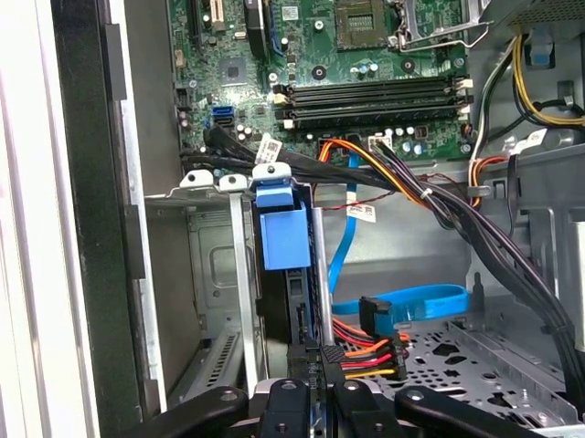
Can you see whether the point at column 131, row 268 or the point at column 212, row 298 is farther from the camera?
the point at column 212, row 298
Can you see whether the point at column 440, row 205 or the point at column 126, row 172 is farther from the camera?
the point at column 440, row 205
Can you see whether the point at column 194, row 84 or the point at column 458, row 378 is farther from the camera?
the point at column 194, row 84
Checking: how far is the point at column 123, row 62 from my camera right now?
approximately 15 cm
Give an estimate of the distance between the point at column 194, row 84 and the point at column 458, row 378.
approximately 30 cm
